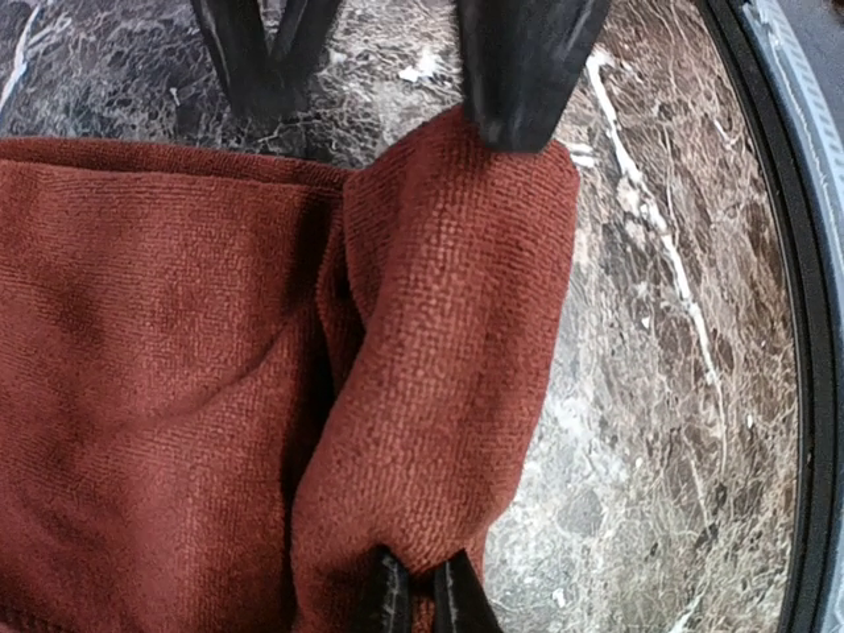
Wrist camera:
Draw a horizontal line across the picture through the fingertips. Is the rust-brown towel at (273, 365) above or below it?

above

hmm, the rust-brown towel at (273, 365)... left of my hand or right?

left

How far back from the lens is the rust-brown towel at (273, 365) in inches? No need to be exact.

4 inches

